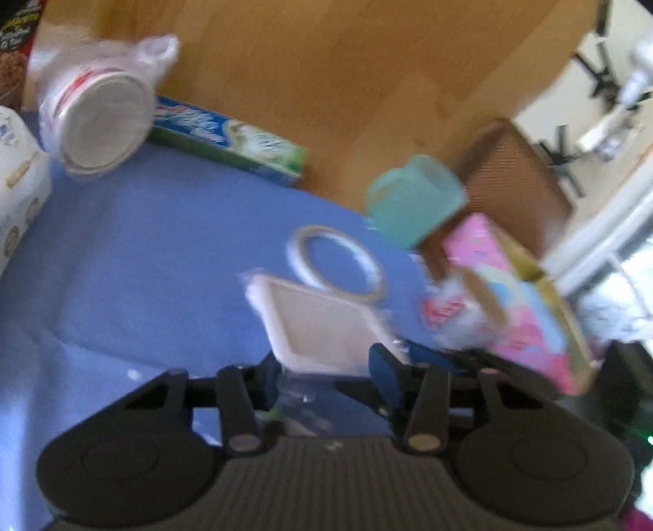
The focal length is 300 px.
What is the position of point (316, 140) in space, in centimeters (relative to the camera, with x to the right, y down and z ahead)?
(-2.3, -17.5, 35.2)

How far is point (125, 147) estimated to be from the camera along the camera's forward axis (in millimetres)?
187

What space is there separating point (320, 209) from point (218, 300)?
180 millimetres

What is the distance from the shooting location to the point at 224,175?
0.27m

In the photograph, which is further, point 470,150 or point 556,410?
point 470,150

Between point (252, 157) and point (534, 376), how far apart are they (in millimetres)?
315

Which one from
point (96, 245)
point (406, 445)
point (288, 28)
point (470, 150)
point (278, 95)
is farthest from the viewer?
point (470, 150)

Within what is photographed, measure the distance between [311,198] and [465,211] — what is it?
25.5cm

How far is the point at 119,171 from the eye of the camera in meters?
0.19

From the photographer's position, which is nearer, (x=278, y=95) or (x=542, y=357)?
(x=542, y=357)

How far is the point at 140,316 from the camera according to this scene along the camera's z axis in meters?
0.14

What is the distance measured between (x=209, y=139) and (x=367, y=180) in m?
0.22

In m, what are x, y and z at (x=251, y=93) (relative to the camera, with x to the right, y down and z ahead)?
(-0.095, -0.214, 0.291)

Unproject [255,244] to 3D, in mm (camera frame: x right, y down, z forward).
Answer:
(-61, -29, 231)

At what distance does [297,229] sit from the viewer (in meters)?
0.27

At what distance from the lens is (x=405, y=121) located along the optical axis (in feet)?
1.15

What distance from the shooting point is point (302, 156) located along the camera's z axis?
1.034ft

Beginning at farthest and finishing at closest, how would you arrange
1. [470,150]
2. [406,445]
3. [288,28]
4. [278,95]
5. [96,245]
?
[470,150] > [278,95] > [288,28] > [96,245] > [406,445]

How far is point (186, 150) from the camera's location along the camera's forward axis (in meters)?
0.25

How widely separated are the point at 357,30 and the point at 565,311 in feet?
2.00

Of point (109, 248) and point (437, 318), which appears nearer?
point (109, 248)

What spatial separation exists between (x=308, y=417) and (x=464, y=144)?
39.8cm

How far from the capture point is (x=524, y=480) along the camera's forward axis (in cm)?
4.2
